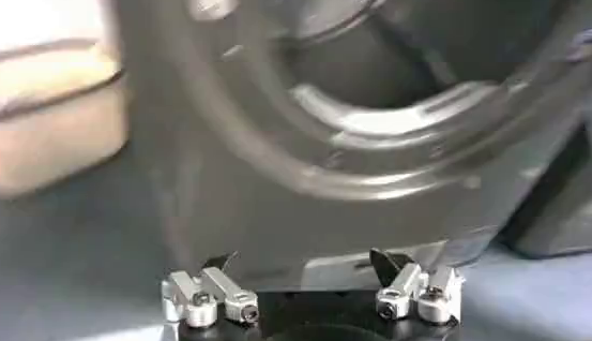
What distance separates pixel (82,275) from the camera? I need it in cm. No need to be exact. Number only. 75
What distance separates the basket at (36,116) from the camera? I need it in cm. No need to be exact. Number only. 73
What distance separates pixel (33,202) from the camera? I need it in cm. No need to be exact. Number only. 89
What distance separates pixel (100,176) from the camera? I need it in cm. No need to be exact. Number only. 98
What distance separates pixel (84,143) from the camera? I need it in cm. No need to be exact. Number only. 85
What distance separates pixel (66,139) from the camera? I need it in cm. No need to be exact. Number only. 81
